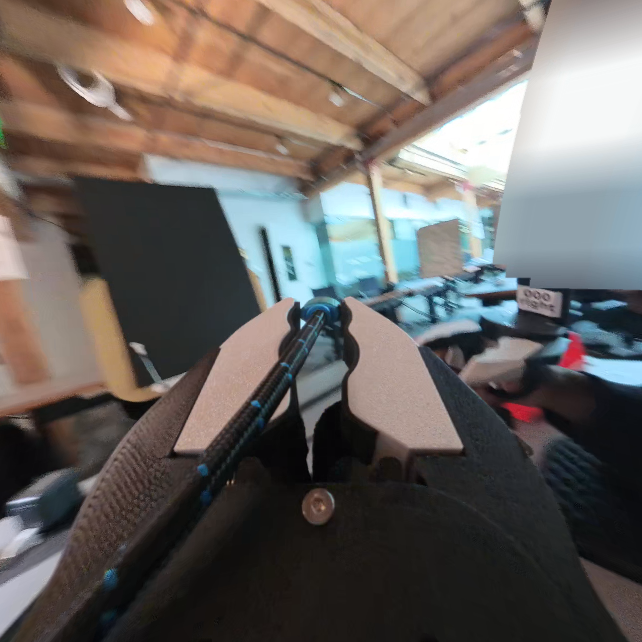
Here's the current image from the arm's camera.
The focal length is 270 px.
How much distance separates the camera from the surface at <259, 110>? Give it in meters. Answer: Approximately 3.350 m.
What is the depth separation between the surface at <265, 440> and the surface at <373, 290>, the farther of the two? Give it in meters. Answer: Approximately 4.516 m.
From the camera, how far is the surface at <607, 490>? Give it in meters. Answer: Approximately 0.281 m.
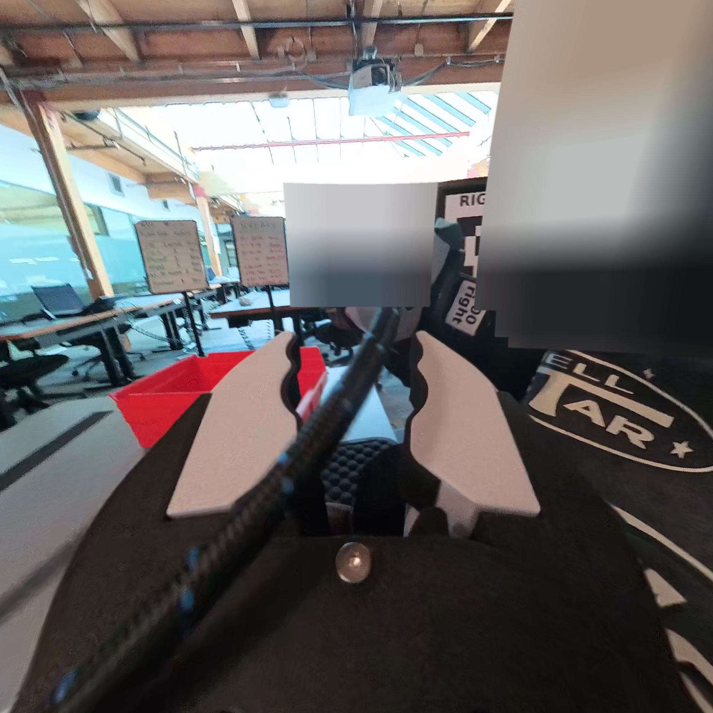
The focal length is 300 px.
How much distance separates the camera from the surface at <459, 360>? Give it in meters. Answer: Approximately 0.105 m.
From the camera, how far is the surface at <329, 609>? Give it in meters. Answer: Approximately 0.044 m.
